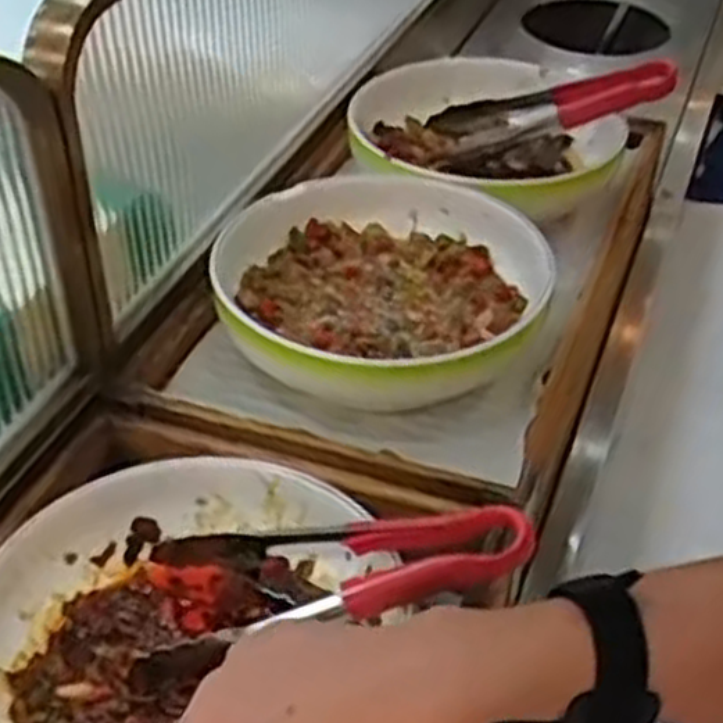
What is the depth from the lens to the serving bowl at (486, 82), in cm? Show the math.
Opposite edges: (353, 94), (613, 172)
Actual size across the line of sight ≈ 24.8 cm
Size in the image = √((613 - 353)² + (172 - 94)²) = 271 px
Focal length ≈ 1100 px
Depth = focal length · actual size / size in the image = 1100 · 24.8 / 271 = 100.7 cm
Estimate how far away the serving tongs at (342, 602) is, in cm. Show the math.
Opposite edges: (133, 669), (536, 536)
Actual size across the line of sight ≈ 24.8 cm
Size in the image = √((536 - 133)² + (669 - 536)²) = 424 px
Depth = focal length · actual size / size in the image = 1100 · 24.8 / 424 = 64.3 cm
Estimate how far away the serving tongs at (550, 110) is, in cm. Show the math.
Opposite edges: (424, 127), (677, 68)
Actual size across the line of sight ≈ 24.1 cm
Size in the image = √((677 - 424)² + (127 - 68)²) = 260 px
Depth = focal length · actual size / size in the image = 1100 · 24.1 / 260 = 102.0 cm
